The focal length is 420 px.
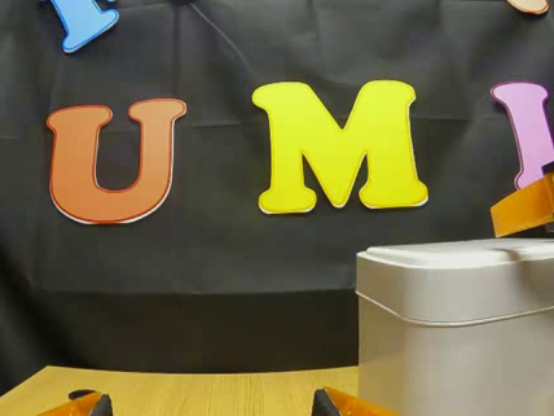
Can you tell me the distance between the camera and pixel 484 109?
32.07 inches

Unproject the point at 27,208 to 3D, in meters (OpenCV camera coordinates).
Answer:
(-0.501, -0.004, 0.728)

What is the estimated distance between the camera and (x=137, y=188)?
775 mm

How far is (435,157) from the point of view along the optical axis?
811 mm

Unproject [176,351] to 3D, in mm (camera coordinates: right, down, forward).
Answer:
(-186, 312, 729)

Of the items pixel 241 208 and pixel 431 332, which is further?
pixel 241 208

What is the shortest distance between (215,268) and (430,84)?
63.7cm

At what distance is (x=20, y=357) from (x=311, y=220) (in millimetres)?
690

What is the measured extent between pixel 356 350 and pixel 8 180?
2.639ft

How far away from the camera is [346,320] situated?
754 mm

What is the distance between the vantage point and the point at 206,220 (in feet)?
2.54

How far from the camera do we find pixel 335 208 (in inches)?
31.42

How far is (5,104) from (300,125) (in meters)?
0.65

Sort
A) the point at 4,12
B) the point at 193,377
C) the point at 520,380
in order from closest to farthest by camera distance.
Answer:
the point at 520,380 → the point at 193,377 → the point at 4,12

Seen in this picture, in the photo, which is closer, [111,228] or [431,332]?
[431,332]

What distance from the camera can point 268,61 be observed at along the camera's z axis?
0.83 meters

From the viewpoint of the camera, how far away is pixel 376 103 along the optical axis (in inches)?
32.61

